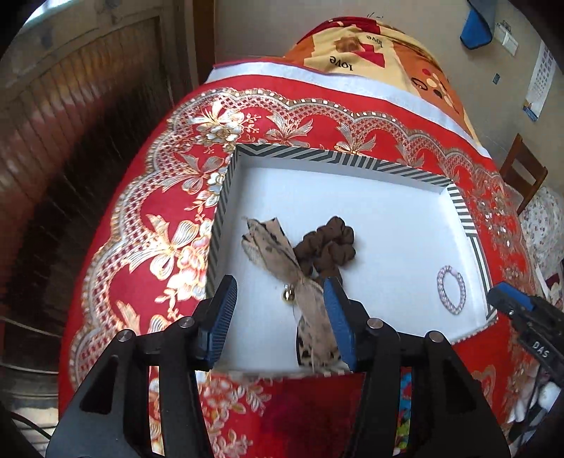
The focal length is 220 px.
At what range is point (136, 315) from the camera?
163 millimetres

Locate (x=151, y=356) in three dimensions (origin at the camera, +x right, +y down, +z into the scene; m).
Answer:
(-0.049, 0.048, 0.063)

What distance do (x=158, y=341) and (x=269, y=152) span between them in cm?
22.2

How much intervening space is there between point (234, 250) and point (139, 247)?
10.7 cm

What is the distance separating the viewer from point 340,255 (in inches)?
7.53

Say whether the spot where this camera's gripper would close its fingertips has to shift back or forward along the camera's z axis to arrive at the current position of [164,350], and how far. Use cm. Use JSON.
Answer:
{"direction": "back", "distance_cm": 7.0}

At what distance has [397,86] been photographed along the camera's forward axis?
1.056 ft

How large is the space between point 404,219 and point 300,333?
0.192 m

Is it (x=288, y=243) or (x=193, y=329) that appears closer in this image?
(x=193, y=329)

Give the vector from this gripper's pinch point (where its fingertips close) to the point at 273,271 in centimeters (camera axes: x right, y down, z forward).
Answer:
(-0.4, -0.2, 4.2)

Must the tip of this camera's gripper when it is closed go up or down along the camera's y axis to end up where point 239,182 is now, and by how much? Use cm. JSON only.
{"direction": "up", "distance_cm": 9.0}

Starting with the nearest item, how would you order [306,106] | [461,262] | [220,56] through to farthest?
[461,262] < [306,106] < [220,56]

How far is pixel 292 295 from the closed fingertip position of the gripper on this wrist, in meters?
0.049

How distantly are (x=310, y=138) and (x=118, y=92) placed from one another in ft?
1.280

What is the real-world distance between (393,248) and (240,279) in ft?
0.553

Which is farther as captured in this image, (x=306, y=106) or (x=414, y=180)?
(x=306, y=106)

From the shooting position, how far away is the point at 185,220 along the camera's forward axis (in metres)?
0.218

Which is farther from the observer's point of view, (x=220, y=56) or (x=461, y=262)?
(x=220, y=56)

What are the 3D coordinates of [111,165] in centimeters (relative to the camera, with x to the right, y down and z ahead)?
(-33.8, -13.2, 32.7)

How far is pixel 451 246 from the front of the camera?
23.4 centimetres

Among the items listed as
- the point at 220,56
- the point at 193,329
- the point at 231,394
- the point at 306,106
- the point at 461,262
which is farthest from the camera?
the point at 220,56

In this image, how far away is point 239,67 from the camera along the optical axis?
12.75 inches

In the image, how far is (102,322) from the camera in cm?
15.0

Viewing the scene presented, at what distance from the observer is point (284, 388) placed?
148 mm

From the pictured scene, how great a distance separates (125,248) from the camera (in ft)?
0.637

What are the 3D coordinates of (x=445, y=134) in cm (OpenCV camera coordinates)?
(35.2, -20.5, 32.6)

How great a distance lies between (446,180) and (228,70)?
43.1 cm
